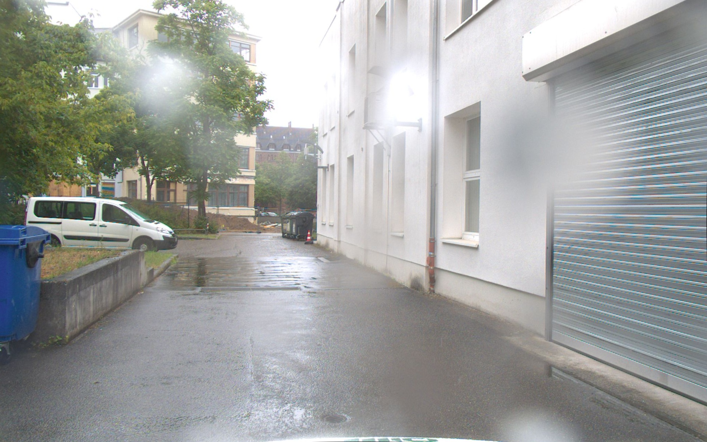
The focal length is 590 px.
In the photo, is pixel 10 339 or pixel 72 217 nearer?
pixel 10 339

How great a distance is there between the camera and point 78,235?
64.9 feet

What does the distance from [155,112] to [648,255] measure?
37.5 metres

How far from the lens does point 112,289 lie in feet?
30.1

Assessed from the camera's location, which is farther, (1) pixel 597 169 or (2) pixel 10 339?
(1) pixel 597 169

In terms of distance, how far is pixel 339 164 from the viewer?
21.7m

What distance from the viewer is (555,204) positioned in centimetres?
760

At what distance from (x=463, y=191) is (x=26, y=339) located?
782cm

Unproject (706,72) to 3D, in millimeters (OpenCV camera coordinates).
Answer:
(3028, -1207, 5181)

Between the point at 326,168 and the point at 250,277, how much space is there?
33.8ft

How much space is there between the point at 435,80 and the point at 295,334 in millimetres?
6101

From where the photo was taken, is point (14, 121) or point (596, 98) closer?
point (596, 98)

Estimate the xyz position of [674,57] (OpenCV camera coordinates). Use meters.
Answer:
(2.93, -1.42, 5.53)

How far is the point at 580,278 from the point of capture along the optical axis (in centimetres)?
697

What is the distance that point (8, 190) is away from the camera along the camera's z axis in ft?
35.0

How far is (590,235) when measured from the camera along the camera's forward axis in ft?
22.3

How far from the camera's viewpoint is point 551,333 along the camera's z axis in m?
7.58

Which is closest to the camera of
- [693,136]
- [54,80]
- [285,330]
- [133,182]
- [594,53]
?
[693,136]

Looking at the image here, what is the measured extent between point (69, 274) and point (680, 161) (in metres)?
6.91

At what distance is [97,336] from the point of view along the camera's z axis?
289 inches

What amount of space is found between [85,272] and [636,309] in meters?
6.47

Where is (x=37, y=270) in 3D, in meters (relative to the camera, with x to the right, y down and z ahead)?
(-3.42, 0.54, 6.32)

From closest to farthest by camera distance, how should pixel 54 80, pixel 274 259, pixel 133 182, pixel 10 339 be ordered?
pixel 10 339 → pixel 54 80 → pixel 274 259 → pixel 133 182
